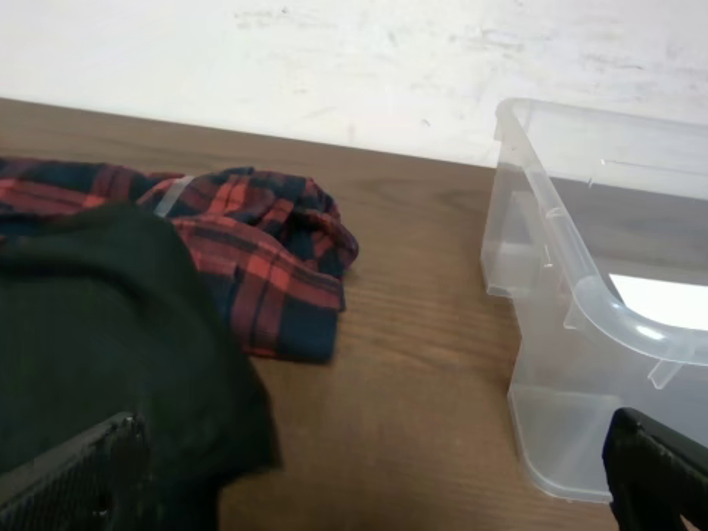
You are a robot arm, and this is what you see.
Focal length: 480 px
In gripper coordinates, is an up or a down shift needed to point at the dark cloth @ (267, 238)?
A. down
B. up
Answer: A
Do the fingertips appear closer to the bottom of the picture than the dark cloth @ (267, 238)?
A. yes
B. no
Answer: A
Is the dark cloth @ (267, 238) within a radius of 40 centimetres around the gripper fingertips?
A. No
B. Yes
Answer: B
